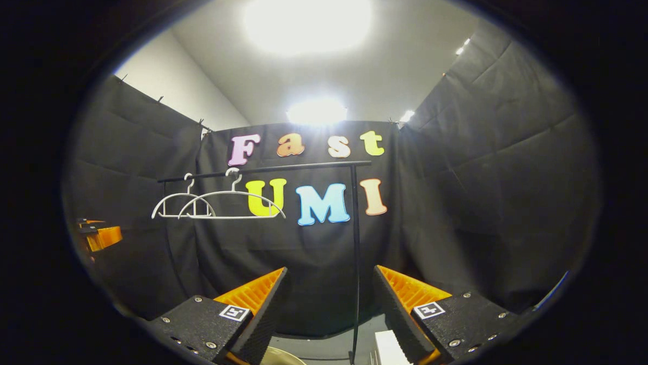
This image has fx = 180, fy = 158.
How far away does the spot at pixel <282, 64> sit from the point where this was shot? Answer in centimetres.
174 cm
How far away does the spot at pixel <321, 72> sit from the point where this was shot? Answer in centimetres.
196 cm
How far away does the spot at pixel <277, 168> sit from the point where this was shot? Answer in centimetres.
54 cm
How far away does the spot at pixel <459, 146> sit from the point where this was shot? Answer in centimetres.
63 cm
